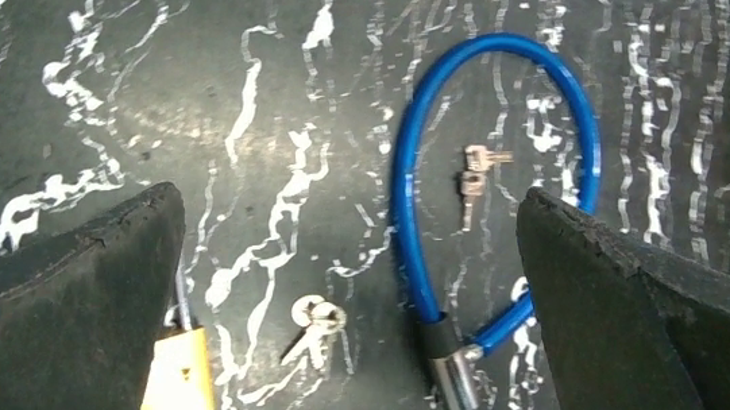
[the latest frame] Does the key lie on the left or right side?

Right.

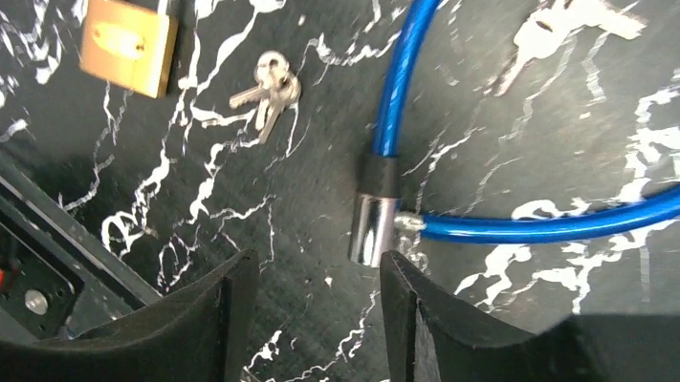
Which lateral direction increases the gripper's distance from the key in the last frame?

Left.

